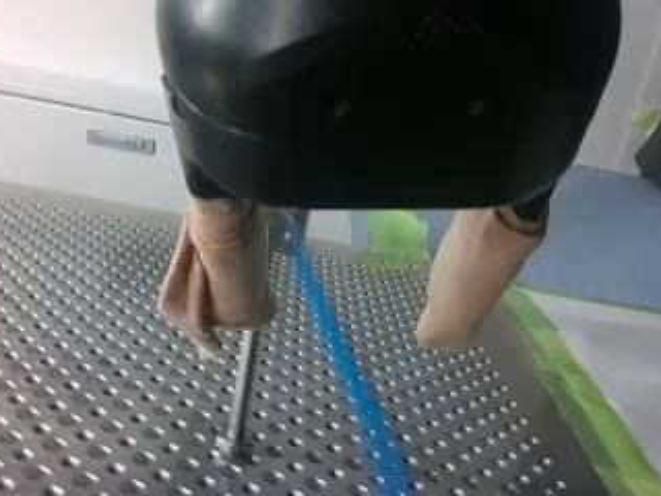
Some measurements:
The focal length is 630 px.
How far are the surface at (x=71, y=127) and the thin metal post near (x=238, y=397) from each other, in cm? Around 92.1 cm, point to point.
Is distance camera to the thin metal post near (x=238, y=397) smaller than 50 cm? yes
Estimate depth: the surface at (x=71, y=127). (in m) Approximately 1.081 m.
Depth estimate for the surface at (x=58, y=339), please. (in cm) Somewhere near 37.7 cm.
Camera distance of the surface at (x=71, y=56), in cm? The camera is 124.7 cm from the surface at (x=71, y=56).
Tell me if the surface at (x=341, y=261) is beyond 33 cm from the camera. yes
